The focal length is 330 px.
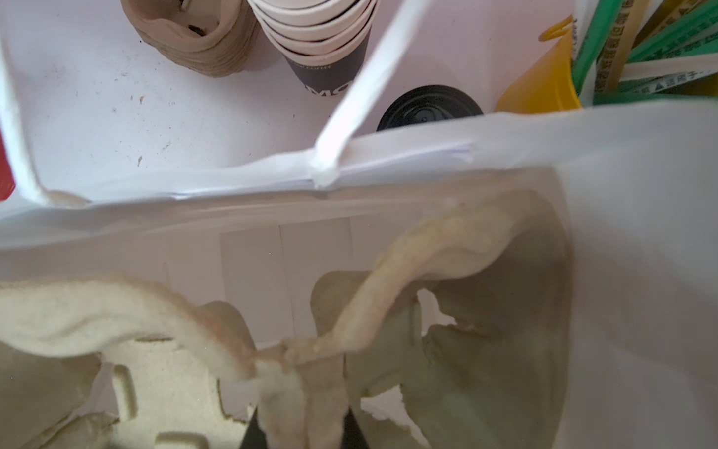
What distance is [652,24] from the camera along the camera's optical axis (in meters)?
0.241

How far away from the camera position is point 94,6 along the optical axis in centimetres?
33.7

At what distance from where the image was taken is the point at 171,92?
1.109 ft

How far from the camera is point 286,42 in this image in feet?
0.735

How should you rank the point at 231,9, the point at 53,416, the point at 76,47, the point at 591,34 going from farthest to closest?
1. the point at 76,47
2. the point at 231,9
3. the point at 591,34
4. the point at 53,416

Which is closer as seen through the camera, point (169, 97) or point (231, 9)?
point (231, 9)

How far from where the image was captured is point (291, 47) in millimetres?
229

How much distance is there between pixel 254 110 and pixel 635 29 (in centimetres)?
29.0

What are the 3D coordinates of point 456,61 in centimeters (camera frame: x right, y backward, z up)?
(9.0, -34.3, 14.7)

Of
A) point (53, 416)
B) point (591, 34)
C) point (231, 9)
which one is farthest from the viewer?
point (231, 9)

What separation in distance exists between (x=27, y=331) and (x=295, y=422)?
69 millimetres

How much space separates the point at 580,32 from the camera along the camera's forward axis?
0.668 ft

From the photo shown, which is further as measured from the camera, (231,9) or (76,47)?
(76,47)

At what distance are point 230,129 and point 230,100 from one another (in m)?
0.029

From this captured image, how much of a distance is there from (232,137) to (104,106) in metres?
0.161

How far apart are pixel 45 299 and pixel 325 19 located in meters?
0.196

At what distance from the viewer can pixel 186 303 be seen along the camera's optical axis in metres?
0.071

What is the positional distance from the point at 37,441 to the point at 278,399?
99 mm

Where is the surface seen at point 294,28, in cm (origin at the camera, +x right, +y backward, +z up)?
(-4.1, -20.3, 11.4)

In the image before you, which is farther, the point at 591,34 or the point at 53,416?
the point at 591,34

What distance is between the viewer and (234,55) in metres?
0.283

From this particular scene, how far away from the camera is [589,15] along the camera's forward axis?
0.194 metres

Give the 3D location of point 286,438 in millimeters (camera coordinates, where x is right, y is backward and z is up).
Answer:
(-16, -70, -43)
